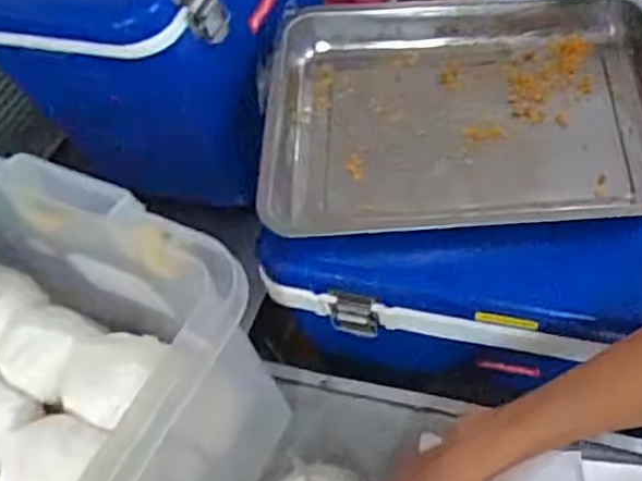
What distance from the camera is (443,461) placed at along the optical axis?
0.47m

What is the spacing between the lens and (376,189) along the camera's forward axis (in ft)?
2.19

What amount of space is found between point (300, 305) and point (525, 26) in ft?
1.25

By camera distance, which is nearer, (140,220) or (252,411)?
(140,220)

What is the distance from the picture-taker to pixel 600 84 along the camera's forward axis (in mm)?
687

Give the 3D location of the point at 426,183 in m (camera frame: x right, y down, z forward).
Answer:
(0.103, -0.056, 0.659)

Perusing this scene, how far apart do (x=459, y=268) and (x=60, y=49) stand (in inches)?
15.63

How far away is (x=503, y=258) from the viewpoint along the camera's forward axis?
61.1 centimetres

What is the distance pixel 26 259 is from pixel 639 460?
609 millimetres

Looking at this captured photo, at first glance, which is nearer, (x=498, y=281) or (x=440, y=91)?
(x=498, y=281)

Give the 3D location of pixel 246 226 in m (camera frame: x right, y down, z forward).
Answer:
(-0.080, -0.015, 0.834)

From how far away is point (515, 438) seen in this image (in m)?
0.46

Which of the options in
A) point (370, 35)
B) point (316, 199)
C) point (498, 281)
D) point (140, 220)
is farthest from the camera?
point (370, 35)

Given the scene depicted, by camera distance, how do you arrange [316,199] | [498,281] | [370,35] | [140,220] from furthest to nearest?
[370,35] > [316,199] > [498,281] > [140,220]

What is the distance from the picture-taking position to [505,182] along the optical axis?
0.64 metres

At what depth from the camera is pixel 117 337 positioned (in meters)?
0.61

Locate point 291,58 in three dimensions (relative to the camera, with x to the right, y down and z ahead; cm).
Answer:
(-2.6, -19.2, 75.5)

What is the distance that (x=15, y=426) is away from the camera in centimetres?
60.8

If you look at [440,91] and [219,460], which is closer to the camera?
[219,460]

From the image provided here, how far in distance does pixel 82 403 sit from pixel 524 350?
1.227ft

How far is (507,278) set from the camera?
598mm

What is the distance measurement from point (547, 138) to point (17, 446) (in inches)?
20.89

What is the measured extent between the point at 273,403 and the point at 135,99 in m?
0.32
